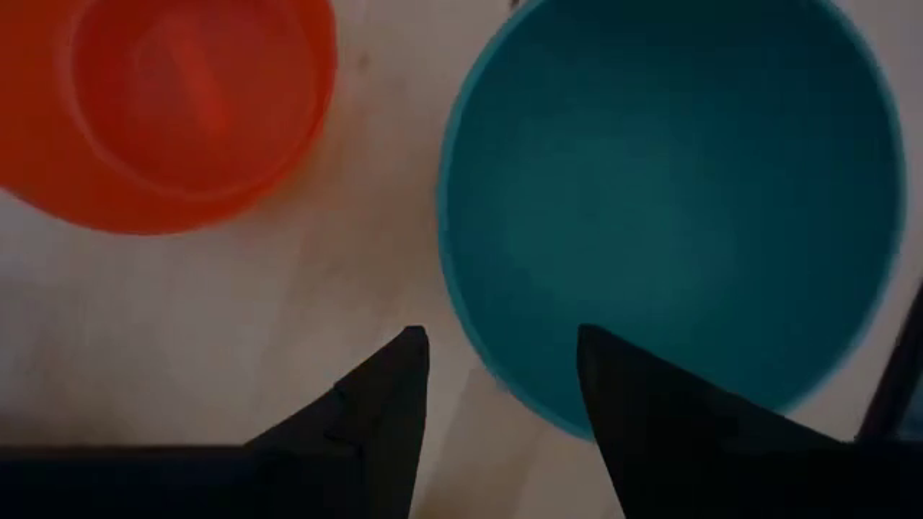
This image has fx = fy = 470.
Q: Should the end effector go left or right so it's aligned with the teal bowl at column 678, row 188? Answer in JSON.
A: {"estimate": "right"}
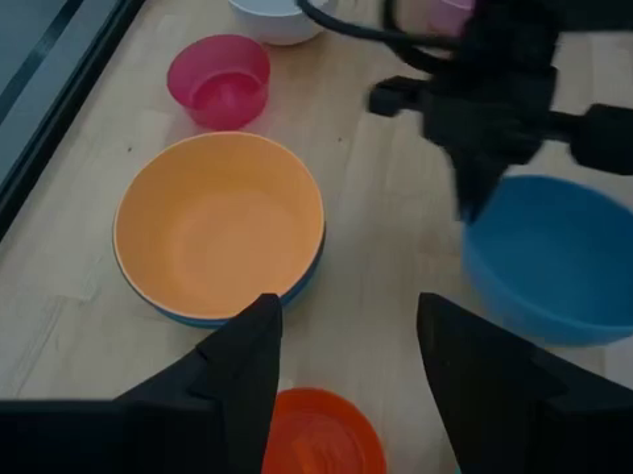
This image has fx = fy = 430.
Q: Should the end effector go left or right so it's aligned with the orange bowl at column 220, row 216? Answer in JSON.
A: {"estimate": "left"}
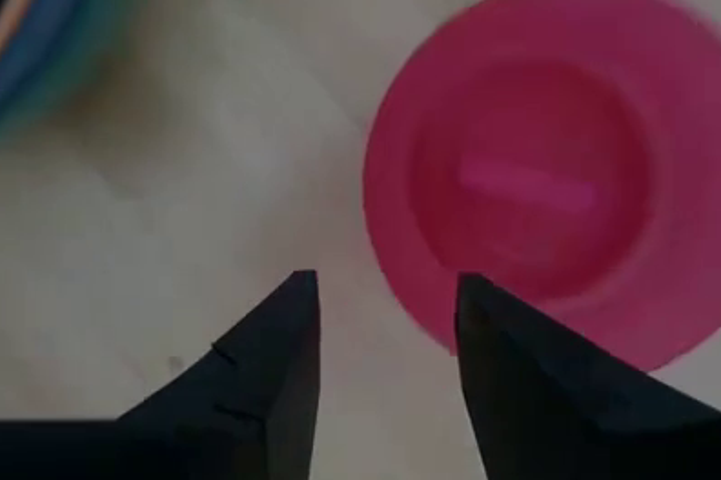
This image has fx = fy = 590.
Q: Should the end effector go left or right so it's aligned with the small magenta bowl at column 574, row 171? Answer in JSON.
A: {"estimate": "right"}
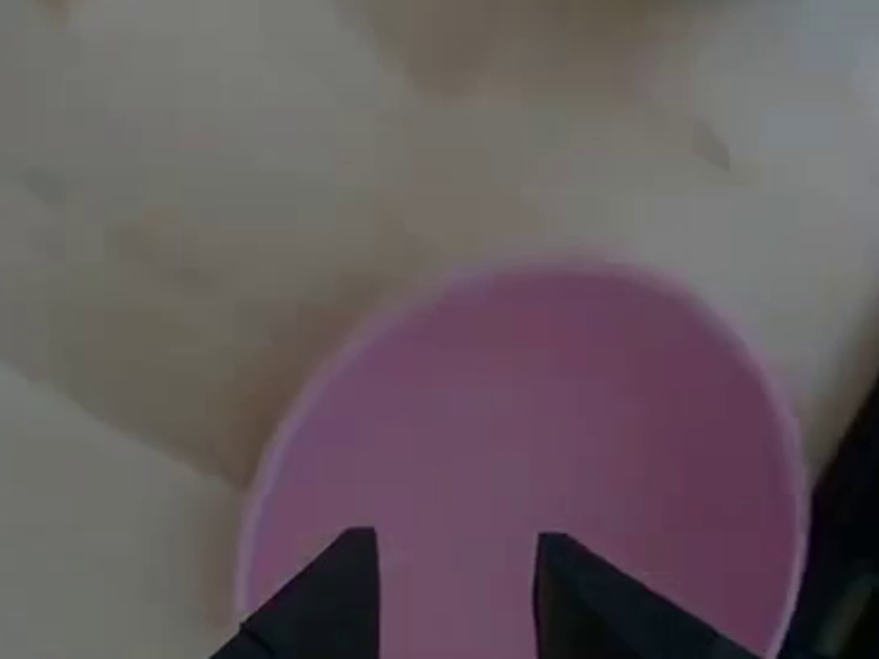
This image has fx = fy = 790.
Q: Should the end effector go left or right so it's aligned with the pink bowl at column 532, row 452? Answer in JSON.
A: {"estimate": "right"}
